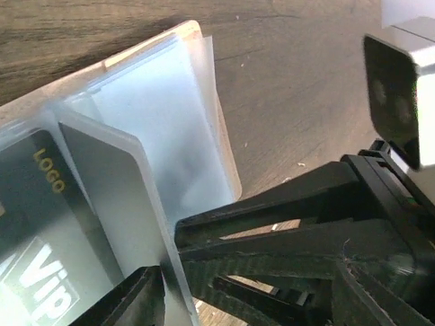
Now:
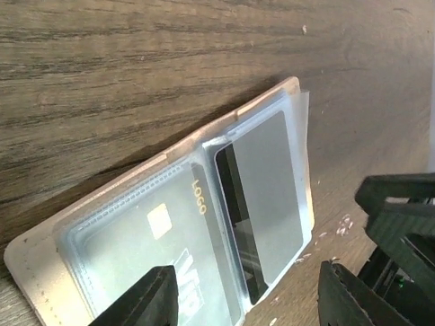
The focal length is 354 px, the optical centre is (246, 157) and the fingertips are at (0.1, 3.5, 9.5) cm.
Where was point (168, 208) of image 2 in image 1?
out of view
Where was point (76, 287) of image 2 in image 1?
out of view
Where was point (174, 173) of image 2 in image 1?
out of view
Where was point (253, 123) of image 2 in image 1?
[130, 77]
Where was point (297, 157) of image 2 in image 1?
[204, 117]
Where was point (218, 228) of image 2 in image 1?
[89, 207]
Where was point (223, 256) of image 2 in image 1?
[102, 240]
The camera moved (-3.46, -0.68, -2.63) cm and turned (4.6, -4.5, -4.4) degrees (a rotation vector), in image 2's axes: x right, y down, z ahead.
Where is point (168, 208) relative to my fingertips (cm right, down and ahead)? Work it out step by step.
Match in image 1: out of view, so can't triangulate
Estimated depth ≈ 12.7 cm
Right of the camera = (x − centre x) × depth ÷ focal length = (168 − 246) × 12.7 ÷ 354 = -2.8 cm
Down from the camera = (y − centre y) × depth ÷ focal length = (208 − 157) × 12.7 ÷ 354 = 1.8 cm
From the fingertips = (right, down, depth) − fingertips = (-2.8, 1.8, 12.7) − (0.1, 3.5, 9.5) = (-2.9, -1.7, 3.2) cm
Is that point where the fingertips would close? no
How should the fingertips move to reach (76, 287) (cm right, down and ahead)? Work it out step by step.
Match in image 1: out of view, so can't triangulate
Estimated depth ≈ 10.4 cm
Right of the camera = (x − centre x) × depth ÷ focal length = (76 − 246) × 10.4 ÷ 354 = -5.0 cm
Down from the camera = (y − centre y) × depth ÷ focal length = (287 − 157) × 10.4 ÷ 354 = 3.8 cm
From the fingertips = (right, down, depth) − fingertips = (-5.0, 3.8, 10.4) − (0.1, 3.5, 9.5) = (-5.1, 0.3, 0.9) cm
Is that point where the fingertips would close? no
